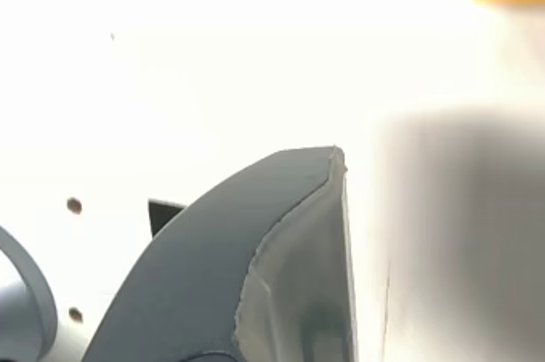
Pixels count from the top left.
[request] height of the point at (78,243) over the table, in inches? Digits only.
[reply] 0.0
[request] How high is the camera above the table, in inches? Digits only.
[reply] 8.6
